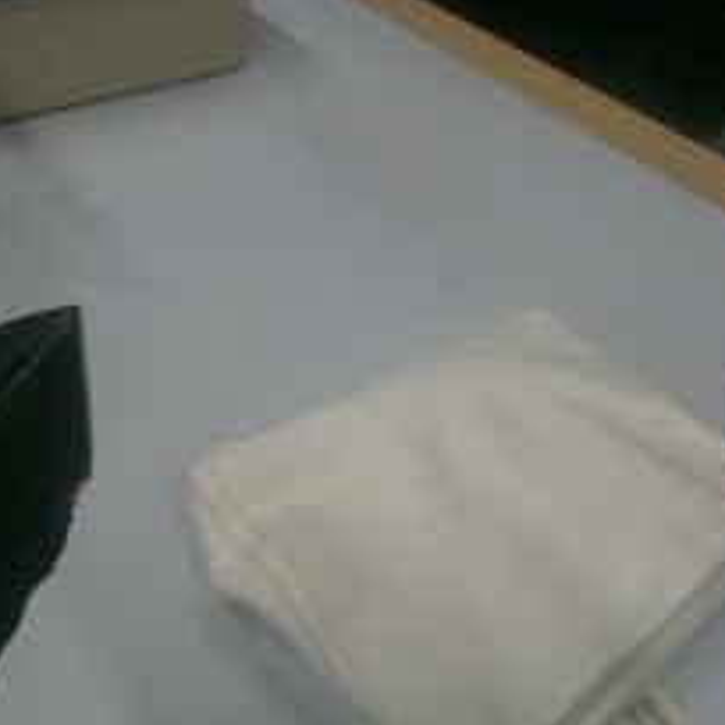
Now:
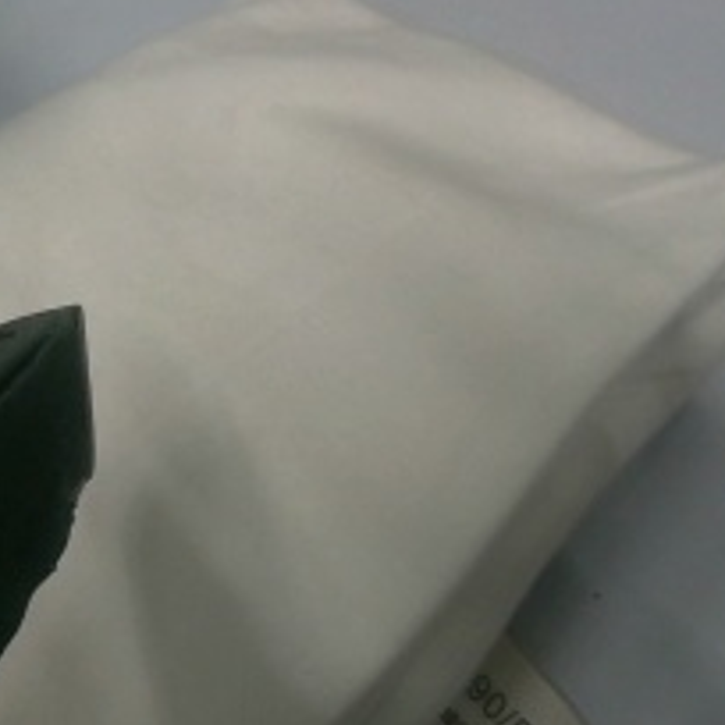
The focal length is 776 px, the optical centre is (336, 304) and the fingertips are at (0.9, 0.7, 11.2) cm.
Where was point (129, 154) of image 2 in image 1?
[479, 401]
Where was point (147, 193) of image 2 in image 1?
[490, 423]
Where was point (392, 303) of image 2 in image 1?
[625, 503]
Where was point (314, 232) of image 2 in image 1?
[581, 462]
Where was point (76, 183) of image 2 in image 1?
[453, 410]
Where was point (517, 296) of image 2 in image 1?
[685, 512]
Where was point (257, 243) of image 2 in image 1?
[552, 461]
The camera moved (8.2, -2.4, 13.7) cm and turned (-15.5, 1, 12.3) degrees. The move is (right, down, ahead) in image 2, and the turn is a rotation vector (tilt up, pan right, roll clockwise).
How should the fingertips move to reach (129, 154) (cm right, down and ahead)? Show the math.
Same point in image 1: (479, 401)
Lens distortion: small
Corrected for the turn = (479, 401) rotated by (15.5, -1, -12.3) degrees = (461, 160)
Parallax in x = 461 − 129 = 332 px
Pixels from centre = 461 − 336 = 125 px
Depth = (focal length × move right − pixels from centre × move ahead) / parallax = (776 × 8.2 − 125 × 13.7) / 332 = (6363.2 − 1712.5) / 332 = 4650.7 / 332 = 14.0 cm
Right of the camera = (x − centre x) × depth / focal length = (129 − 336) × 14.0 / 776 = -3.7 cm
Down from the camera = (y − centre y) × depth / focal length = (154 − 304) × 14.0 / 776 = -2.7 cm
From the fingertips = (right, down, depth) − fingertips = (-3.7, -2.7, 14.0) − (0.9, 0.7, 11.2) = (-4.6, -3.4, 2.8) cm
Between the fingers? no
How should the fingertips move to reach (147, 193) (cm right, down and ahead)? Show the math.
Same point in image 1: (490, 423)
Lens distortion: small
Corrected for the turn = (490, 423) rotated by (15.5, -1, -12.3) degrees = (475, 179)
Parallax in x = 475 − 147 = 328 px
Pixels from centre = 475 − 336 = 139 px
Depth = (focal length × move right − pixels from centre × move ahead) / parallax = (776 × 8.2 − 139 × 13.7) / 328 = (6363.2 − 1904.3) / 328 = 4458.9 / 328 = 13.6 cm
Right of the camera = (x − centre x) × depth / focal length = (147 − 336) × 13.6 / 776 = -3.3 cm
Down from the camera = (y − centre y) × depth / focal length = (193 − 304) × 13.6 / 776 = -1.9 cm
From the fingertips = (right, down, depth) − fingertips = (-3.3, -1.9, 13.6) − (0.9, 0.7, 11.2) = (-4.2, -2.6, 2.4) cm
Between the fingers? no
